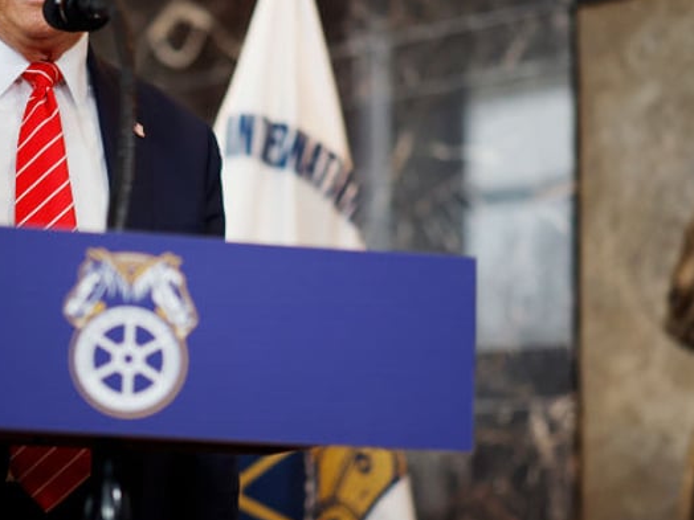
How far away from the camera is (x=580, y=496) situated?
4.91 m

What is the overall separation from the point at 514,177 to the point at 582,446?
792mm

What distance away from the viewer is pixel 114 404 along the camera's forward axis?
1.65 meters

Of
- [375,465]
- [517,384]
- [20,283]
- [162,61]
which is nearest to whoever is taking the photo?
[20,283]

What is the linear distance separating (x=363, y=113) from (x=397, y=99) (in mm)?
125

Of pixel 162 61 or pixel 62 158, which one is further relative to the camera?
pixel 162 61

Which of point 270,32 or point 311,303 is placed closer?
point 311,303

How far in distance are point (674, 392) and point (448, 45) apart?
1.28m

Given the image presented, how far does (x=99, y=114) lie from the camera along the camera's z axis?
2.40 meters

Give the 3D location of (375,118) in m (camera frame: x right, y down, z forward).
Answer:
(0.09, -0.43, 5.52)

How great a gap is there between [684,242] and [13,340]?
337cm

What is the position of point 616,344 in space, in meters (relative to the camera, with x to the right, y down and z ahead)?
(0.71, 0.22, 4.90)

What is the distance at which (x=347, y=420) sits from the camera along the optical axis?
1774 mm

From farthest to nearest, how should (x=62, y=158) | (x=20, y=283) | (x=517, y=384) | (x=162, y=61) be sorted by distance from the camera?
(x=162, y=61) > (x=517, y=384) > (x=62, y=158) > (x=20, y=283)

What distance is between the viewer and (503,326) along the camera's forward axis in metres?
5.15

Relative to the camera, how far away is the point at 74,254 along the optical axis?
1.66 meters

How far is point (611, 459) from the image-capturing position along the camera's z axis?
15.9ft

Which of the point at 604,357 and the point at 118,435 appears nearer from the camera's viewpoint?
the point at 118,435

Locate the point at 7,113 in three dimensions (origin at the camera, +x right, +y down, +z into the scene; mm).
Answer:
(-435, -189, 2314)

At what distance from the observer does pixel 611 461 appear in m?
4.85

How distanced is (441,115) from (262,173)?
116 centimetres

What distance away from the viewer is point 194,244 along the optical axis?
1.69 m

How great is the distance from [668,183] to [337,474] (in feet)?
4.14
